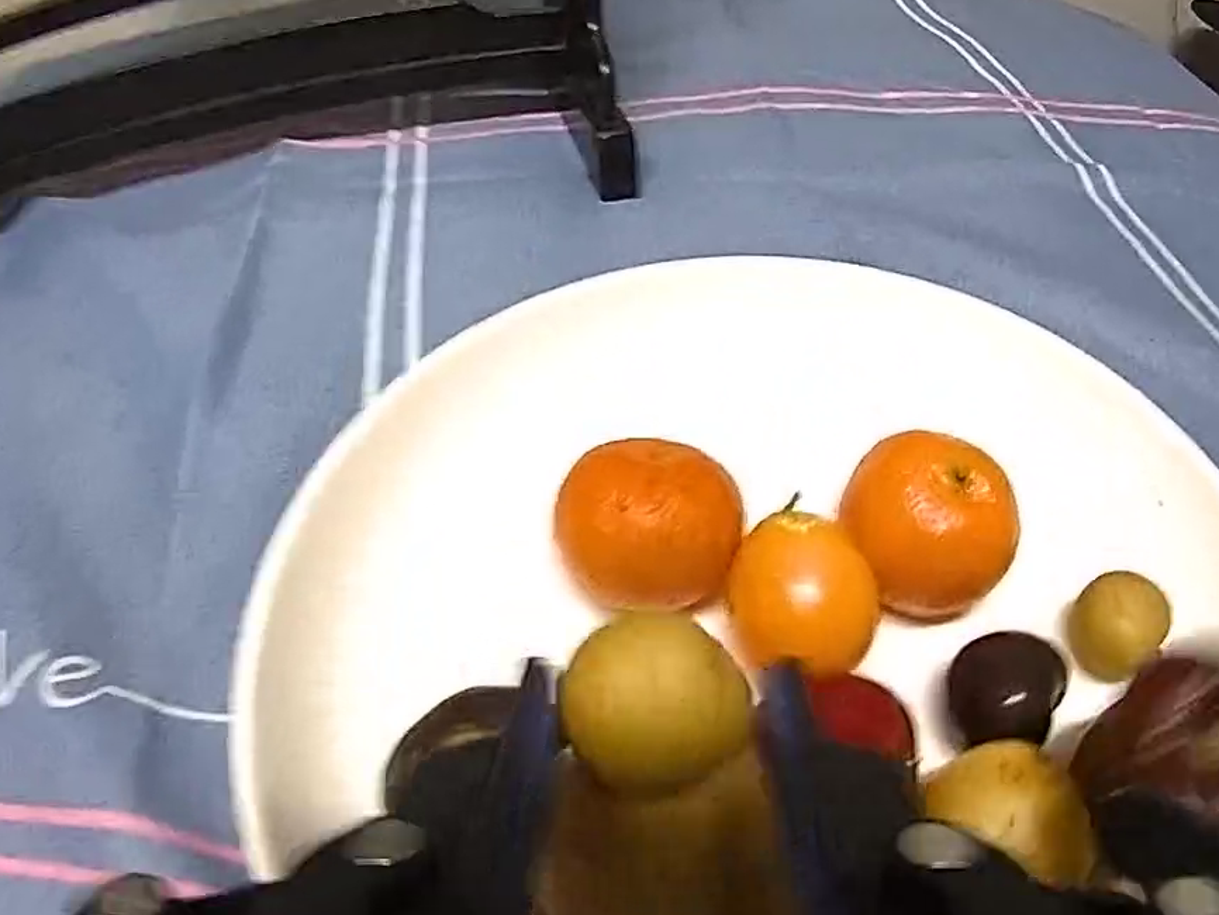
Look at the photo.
<question>The white plate at 798,356 is the goal; which way does the yellow round fruit at 658,701 move relative to the camera: farther or closer?</question>
<answer>Farther.</answer>
<question>If the robot picked up the white plate at 798,356 and carried it over to the yellow round fruit at 658,701, would it move up or down in the image?</question>
<answer>Down.</answer>
<question>Does the yellow round fruit at 658,701 measure under 50 mm across? (Y/N)</question>
<answer>Y.</answer>
